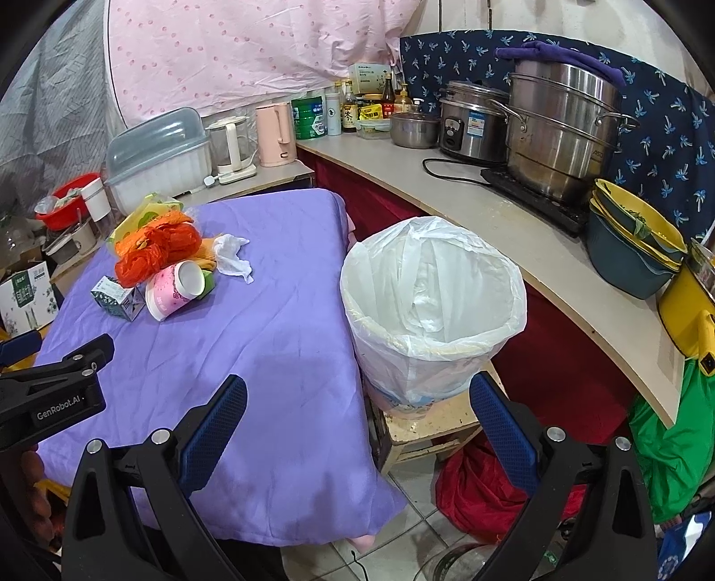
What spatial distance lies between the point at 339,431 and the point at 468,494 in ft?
2.177

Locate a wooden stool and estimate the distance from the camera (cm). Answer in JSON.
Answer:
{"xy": [428, 428], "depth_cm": 46.7}

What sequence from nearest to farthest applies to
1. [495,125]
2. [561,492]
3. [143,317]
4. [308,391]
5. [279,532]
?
[561,492] < [279,532] < [308,391] < [143,317] < [495,125]

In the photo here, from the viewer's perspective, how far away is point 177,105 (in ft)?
2.220

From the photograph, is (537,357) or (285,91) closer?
(537,357)

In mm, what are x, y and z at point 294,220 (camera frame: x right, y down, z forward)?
(-133, -164, 542)

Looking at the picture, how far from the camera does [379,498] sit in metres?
0.223

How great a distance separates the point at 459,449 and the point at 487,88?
1.113 meters

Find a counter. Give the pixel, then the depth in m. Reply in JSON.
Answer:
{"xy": [514, 231], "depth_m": 0.444}

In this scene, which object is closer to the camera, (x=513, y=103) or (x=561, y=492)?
(x=561, y=492)

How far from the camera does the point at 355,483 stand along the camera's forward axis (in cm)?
22.0

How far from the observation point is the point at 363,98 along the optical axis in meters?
1.017

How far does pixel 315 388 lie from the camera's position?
0.288m

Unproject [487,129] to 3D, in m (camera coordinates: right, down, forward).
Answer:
(0.369, -0.496, 0.629)

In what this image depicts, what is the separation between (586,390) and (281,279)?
589mm

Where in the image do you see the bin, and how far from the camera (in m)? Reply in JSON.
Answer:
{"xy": [431, 304], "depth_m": 0.516}

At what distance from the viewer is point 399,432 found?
465 mm

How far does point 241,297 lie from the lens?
1.249ft

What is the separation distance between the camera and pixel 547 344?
0.435 meters

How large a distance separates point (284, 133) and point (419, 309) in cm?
77.1
